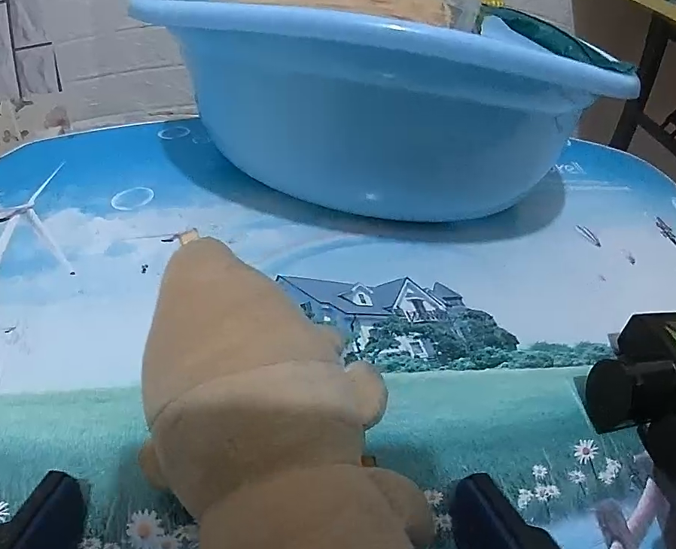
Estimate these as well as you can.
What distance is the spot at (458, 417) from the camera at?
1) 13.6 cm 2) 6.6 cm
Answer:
1
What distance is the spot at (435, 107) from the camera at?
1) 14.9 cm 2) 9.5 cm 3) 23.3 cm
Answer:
1
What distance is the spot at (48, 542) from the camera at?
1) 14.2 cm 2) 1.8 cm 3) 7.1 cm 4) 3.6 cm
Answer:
3
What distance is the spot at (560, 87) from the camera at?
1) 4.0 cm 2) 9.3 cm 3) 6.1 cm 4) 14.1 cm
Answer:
4
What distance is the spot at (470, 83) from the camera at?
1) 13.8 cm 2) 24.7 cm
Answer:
1
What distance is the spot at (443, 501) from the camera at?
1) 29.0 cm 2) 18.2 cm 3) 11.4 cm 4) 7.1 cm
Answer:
3
